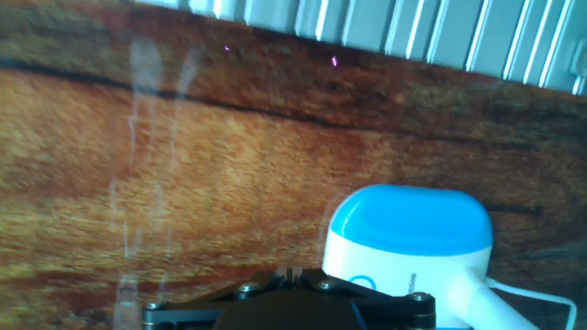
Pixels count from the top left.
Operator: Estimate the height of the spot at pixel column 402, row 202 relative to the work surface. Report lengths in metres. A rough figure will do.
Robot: 0.02 m.
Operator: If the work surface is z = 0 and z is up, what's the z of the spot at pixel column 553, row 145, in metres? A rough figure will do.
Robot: 0.00 m.
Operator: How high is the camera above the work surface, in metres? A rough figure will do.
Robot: 0.33 m.
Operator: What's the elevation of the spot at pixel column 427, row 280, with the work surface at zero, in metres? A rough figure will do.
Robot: 0.04 m.
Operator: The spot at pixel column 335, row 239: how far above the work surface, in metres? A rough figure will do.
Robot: 0.02 m.
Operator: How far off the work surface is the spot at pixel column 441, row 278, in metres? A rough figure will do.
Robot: 0.04 m.
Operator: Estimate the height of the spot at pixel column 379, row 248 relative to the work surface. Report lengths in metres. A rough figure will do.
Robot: 0.03 m.
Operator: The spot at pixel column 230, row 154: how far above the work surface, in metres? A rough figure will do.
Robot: 0.00 m.
